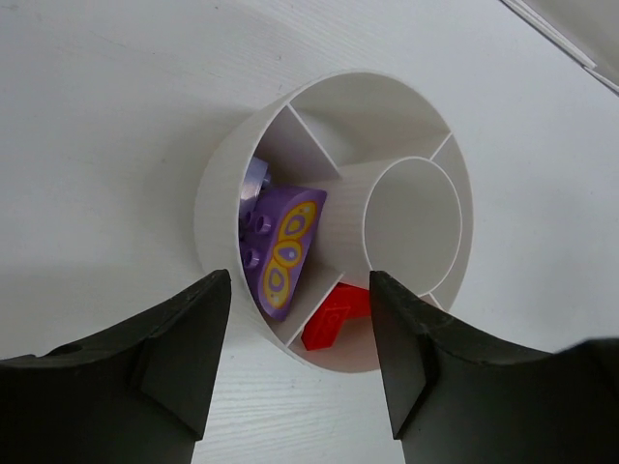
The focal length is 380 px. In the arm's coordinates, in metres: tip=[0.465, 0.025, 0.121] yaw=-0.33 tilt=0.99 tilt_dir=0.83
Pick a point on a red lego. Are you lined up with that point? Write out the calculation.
Red lego: pixel (346, 302)
Going straight down, the gripper lands at: (274, 273)
Offset right in the image ≈ 0.048 m
Offset up in the image ≈ -0.019 m
Image right, in the arm's axes = (cos(yaw), sin(yaw)) = (cos(-0.33), sin(-0.33)) = (0.946, -0.324)
Image up, in the arm's axes = (-sin(yaw), cos(yaw)) = (0.324, 0.946)
Move = offset right × image right + offset up × image up = 0.048 × (0.946, -0.324) + (-0.019) × (0.324, 0.946) = (0.039, -0.034) m
Goal = tip + move = (0.465, 0.025) + (0.039, -0.034) = (0.504, -0.009) m
Length of the move = √(0.039² + (-0.034)²) = 0.052 m
Lined up (within 0.02 m)? 0.052 ≥ 0.02, so no
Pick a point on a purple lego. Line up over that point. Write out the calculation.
Purple lego: pixel (280, 227)
Going straight down, the gripper lands at: (274, 273)
Offset right in the image ≈ 0.002 m
Offset up in the image ≈ 0.021 m
Image right, in the arm's axes = (cos(yaw), sin(yaw)) = (cos(-0.33), sin(-0.33)) = (0.946, -0.324)
Image up, in the arm's axes = (-sin(yaw), cos(yaw)) = (0.324, 0.946)
Move = offset right × image right + offset up × image up = 0.002 × (0.946, -0.324) + 0.021 × (0.324, 0.946) = (0.009, 0.019) m
Goal = tip + move = (0.465, 0.025) + (0.009, 0.019) = (0.474, 0.044) m
Length of the move = √(0.009² + 0.019²) = 0.021 m
Lined up before the move (within 0.02 m)? 0.021 ≥ 0.02, so no
